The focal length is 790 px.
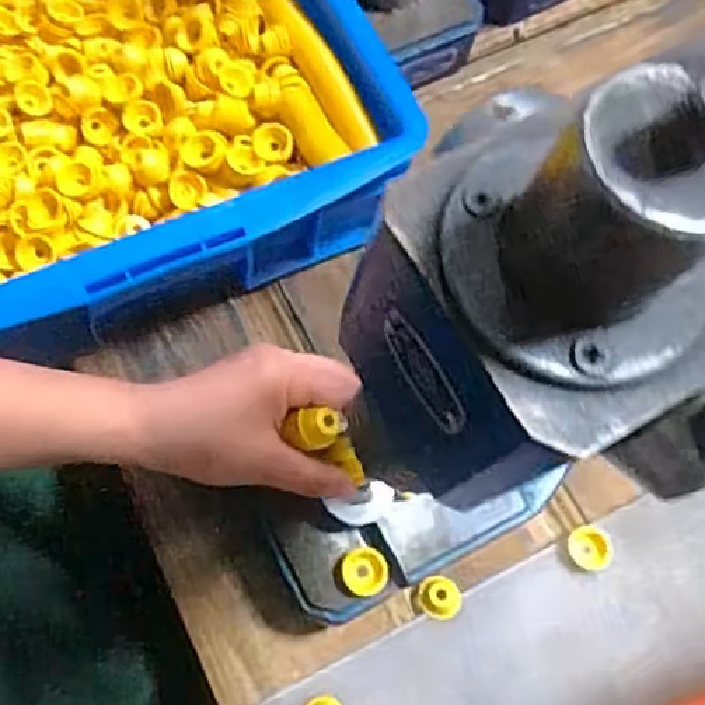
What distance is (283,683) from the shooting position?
18.56 inches

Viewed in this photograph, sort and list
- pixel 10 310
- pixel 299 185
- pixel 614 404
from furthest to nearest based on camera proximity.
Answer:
pixel 299 185 > pixel 10 310 > pixel 614 404

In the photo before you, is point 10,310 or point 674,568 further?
point 674,568

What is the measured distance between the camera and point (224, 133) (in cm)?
49.8

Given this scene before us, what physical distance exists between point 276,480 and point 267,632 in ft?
0.44

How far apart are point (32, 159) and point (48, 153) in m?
0.01

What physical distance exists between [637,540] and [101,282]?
1.184 ft

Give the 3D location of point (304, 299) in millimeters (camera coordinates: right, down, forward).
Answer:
(-36, -39, 551)

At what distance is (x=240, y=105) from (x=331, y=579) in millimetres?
297

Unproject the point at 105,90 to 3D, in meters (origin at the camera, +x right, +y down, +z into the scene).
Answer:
(-0.165, -0.175, 0.499)

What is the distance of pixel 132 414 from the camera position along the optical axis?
370 mm

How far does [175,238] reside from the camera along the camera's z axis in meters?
0.42

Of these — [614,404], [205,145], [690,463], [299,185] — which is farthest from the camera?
[205,145]

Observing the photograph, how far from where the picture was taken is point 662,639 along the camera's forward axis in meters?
0.50

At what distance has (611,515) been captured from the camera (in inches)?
20.58

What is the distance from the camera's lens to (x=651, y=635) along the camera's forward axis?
0.50 meters

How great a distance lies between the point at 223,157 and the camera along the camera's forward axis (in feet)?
1.58

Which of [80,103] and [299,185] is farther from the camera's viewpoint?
[80,103]

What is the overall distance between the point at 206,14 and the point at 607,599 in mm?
452

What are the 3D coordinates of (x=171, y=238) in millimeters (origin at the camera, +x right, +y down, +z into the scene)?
(-100, -63, 418)

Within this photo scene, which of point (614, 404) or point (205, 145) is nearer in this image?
point (614, 404)

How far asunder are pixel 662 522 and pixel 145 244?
0.36 meters

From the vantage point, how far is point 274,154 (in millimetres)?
493
